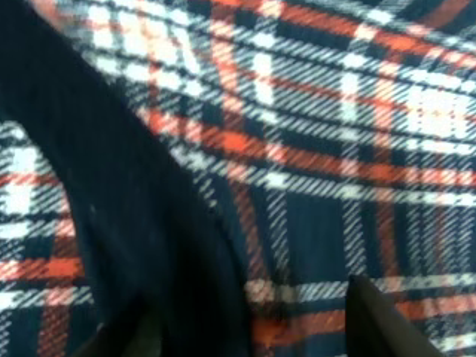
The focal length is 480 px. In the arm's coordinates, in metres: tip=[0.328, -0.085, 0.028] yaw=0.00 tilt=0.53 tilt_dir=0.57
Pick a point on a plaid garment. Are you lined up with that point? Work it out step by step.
Plaid garment: at (414, 42)
Going straight down, the gripper lands at: (224, 260)
Gap right in the image ≈ 0.065 m
Gap up in the image ≈ 0.049 m
Image right, in the arm's axes = (cos(yaw), sin(yaw)) = (cos(0.00), sin(0.00)) = (1.000, 0.000)
Image up, in the arm's axes = (-sin(yaw), cos(yaw)) = (0.000, 1.000)
Move = gap right · image right + gap up · image up = 0.065 · (1.000, 0.000) + 0.049 · (0.000, 1.000) = (0.065, 0.049) m
Goal = tip + move = (0.328, -0.085) + (0.065, 0.049) = (0.393, -0.036) m
Distance to move = √(0.065² + 0.049²) = 0.081 m
Lined up (within 0.02 m)? 0.081 ≥ 0.02, so no
